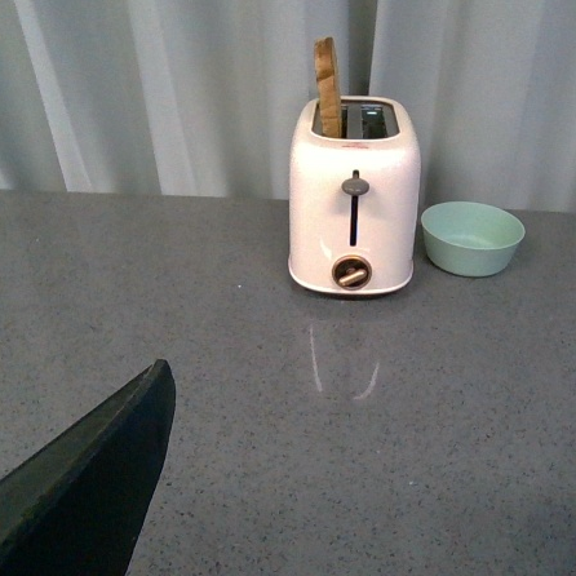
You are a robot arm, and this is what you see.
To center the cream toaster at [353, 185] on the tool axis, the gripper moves 1 cm to the right and 9 cm down.
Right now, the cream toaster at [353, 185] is 36 cm from the gripper tips.
